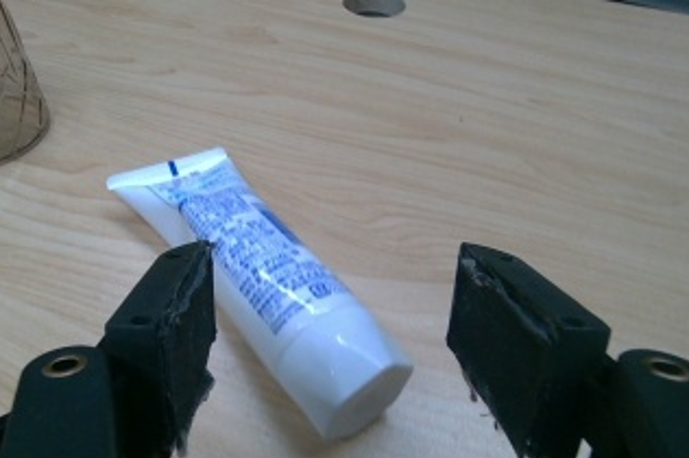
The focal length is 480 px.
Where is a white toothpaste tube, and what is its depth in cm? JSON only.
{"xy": [330, 354], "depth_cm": 14.3}
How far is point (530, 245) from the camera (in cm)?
22.3
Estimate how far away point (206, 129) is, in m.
0.273
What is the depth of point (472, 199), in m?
0.241
